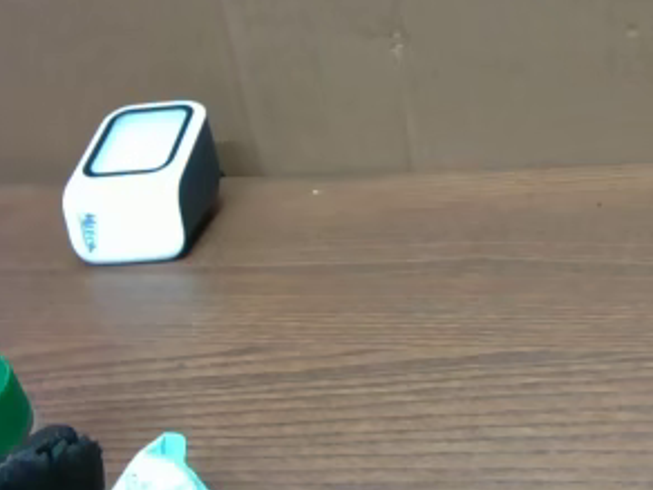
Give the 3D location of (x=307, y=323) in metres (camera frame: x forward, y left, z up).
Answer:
(0.472, 0.010, -0.049)

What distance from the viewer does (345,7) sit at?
1.986ft

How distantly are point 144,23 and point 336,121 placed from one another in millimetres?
191

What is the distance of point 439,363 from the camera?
40.8cm

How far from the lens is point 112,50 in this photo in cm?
70.2

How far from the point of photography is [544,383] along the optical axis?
0.37 m

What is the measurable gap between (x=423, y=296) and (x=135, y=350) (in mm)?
182

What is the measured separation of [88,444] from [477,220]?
47.3 cm

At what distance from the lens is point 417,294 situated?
1.557 ft

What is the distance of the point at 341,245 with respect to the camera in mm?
556

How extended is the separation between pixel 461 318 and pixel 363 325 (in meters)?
0.06

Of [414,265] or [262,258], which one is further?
[262,258]

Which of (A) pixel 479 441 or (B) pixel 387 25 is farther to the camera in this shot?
(B) pixel 387 25

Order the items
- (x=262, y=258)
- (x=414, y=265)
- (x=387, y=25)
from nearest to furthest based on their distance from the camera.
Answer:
1. (x=414, y=265)
2. (x=262, y=258)
3. (x=387, y=25)

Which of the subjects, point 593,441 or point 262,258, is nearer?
point 593,441

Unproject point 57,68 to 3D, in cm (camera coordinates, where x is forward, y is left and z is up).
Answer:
(73.3, 24.7, 16.8)

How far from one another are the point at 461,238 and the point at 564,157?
0.15 m

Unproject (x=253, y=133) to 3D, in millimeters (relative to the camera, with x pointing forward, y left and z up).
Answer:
(696, 64, 104)

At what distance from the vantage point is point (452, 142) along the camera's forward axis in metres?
0.63

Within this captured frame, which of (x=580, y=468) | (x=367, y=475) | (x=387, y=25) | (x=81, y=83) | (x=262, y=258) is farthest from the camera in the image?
(x=81, y=83)

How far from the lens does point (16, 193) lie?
2.576 feet

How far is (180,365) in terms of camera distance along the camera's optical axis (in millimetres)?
461

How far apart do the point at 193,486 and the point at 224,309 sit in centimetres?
19.5
